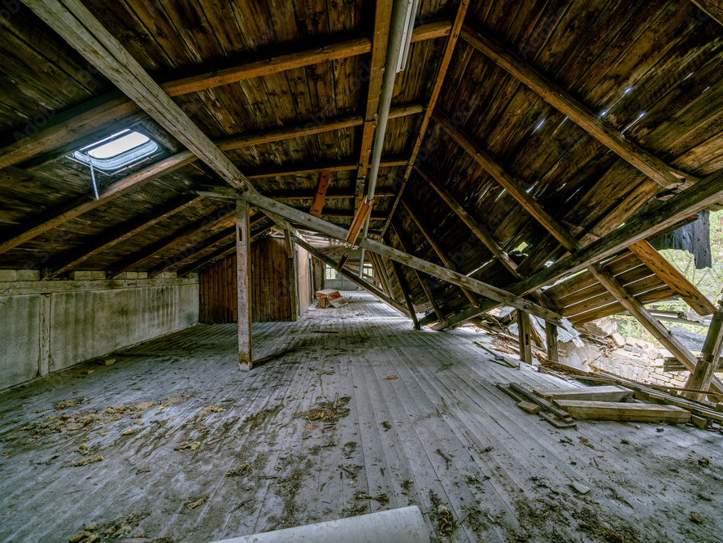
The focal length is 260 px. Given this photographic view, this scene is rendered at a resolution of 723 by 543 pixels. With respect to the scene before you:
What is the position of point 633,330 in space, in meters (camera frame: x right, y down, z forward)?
(13.52, 2.94, 12.08)

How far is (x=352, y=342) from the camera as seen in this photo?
6097mm

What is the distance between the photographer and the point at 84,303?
17.1ft

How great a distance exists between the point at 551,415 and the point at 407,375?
1.82 m

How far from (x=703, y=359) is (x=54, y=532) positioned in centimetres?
654

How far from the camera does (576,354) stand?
762 centimetres

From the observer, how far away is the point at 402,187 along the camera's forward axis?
4.92m

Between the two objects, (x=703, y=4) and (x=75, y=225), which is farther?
(x=75, y=225)

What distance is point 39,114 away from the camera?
6.99ft

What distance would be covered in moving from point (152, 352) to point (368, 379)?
4.84 m

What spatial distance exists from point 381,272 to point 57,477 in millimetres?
7143

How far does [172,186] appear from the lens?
3887 millimetres

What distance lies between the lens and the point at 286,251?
9.01m

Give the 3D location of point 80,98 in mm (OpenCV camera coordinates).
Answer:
(-2075, -1294, 2116)

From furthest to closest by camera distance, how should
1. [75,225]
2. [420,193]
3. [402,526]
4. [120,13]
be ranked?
[420,193] > [75,225] > [120,13] > [402,526]

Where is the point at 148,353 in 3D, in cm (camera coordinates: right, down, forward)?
(-427, 167, 565)

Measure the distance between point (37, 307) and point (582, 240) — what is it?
794cm

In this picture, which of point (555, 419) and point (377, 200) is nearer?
point (555, 419)

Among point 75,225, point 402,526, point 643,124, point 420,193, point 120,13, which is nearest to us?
point 402,526

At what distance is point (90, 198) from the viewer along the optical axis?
3237mm

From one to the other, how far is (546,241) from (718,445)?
101 inches

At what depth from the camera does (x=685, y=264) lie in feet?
34.9
